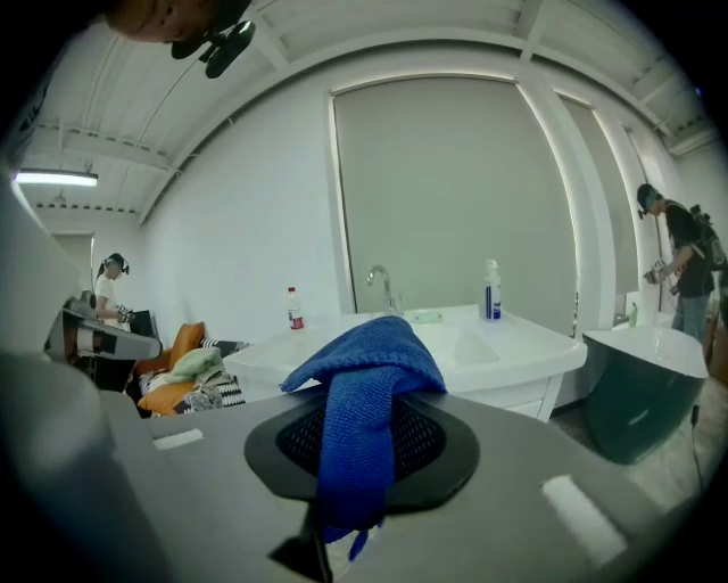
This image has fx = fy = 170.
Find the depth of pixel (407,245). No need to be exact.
Approximately 92 cm.
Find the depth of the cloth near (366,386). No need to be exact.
Approximately 8 cm.
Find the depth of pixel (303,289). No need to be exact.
Approximately 93 cm.
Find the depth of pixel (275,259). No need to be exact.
Approximately 96 cm.
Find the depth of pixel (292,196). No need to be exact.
Approximately 89 cm.
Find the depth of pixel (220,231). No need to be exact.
Approximately 107 cm.
